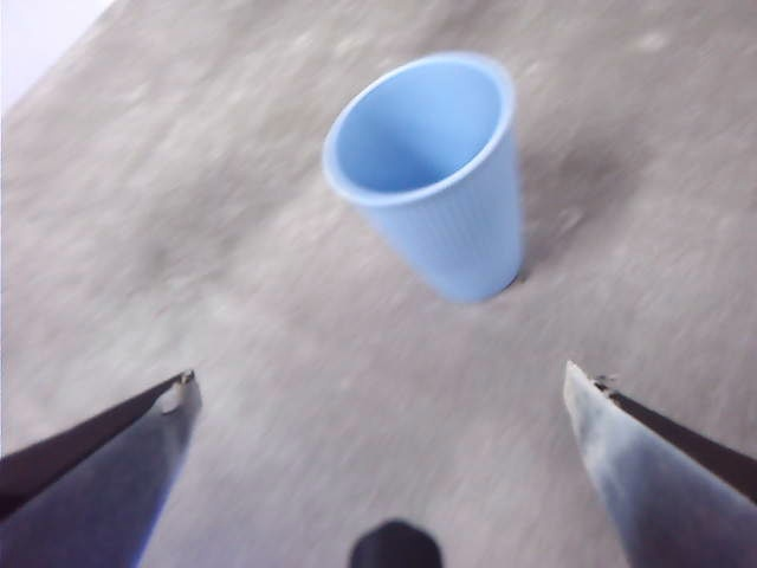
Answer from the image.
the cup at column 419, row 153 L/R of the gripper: right
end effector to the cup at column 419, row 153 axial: 17 centimeters
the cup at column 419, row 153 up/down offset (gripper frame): 3 centimeters up
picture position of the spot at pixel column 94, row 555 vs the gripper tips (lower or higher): lower
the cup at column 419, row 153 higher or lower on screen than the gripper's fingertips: higher
